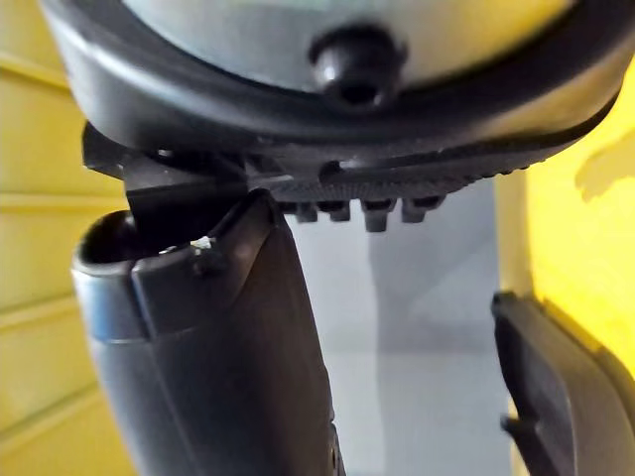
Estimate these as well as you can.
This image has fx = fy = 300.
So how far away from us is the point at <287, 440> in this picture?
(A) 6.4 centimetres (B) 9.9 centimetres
A
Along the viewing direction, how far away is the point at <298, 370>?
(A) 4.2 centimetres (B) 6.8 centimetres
B
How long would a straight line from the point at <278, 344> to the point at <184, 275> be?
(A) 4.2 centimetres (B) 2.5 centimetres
B
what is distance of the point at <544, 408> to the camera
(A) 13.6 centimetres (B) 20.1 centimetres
B
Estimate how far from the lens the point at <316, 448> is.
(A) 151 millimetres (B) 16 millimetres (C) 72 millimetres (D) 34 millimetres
C
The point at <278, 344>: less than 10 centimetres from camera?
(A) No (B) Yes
B
